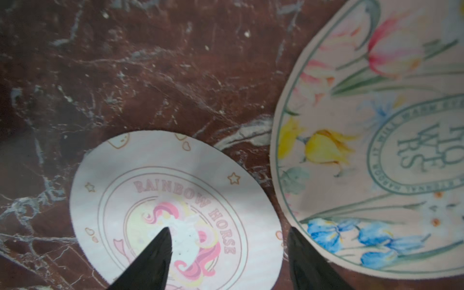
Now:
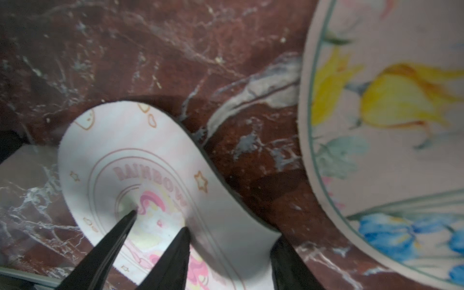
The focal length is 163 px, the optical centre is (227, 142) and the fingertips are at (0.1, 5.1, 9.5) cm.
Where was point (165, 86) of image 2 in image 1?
[180, 123]
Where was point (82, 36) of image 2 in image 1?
[120, 81]
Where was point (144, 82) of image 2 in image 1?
[164, 118]
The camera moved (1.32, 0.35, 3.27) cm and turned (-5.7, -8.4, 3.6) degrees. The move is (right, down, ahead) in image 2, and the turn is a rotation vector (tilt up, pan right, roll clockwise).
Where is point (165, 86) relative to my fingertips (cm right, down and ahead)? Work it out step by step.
Same point in image 1: (180, 123)
Lens distortion: small
With the camera's turn undone = (180, 123) rotated by (5.7, 8.4, -3.6) degrees = (203, 109)
Disparity in x = 203 - 165 = 38 px
Pixels from centre = 203 - 227 = -24 px
Depth = (focal length · move right - pixels from centre · move ahead) / disparity = (163 · 1.32 - (-24) · 3.27) / 38 = (215.16 - (-78.48)) / 38 = 293.64 / 38 = 7.7 cm
Right of the camera ≈ -3.0 cm
Down from the camera ≈ -2.5 cm
Offset = (right, down, depth) - fingertips = (-3.0, -2.5, 7.7) - (0.1, 5.1, 9.5) = (-3.1, -7.6, -1.8) cm
Would closing now pinch that exact spot? no
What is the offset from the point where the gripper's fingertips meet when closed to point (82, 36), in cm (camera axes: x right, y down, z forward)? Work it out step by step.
Same point in image 1: (120, 81)
Lens distortion: small
With the camera's turn undone = (120, 81) rotated by (5.7, 8.4, -3.6) degrees = (144, 74)
Disparity in x = 144 - 82 = 62 px
Pixels from centre = 144 - 227 = -83 px
Depth = (focal length · move right - pixels from centre · move ahead) / disparity = (163 · 1.32 - (-83) · 3.27) / 62 = (215.16 - (-271.41)) / 62 = 486.57 / 62 = 7.8 cm
Right of the camera ≈ -7.0 cm
Down from the camera ≈ -4.8 cm
Offset = (right, down, depth) - fingertips = (-7.0, -4.8, 7.8) - (0.1, 5.1, 9.5) = (-7.1, -9.9, -1.7) cm
Would closing now pinch that exact spot? no
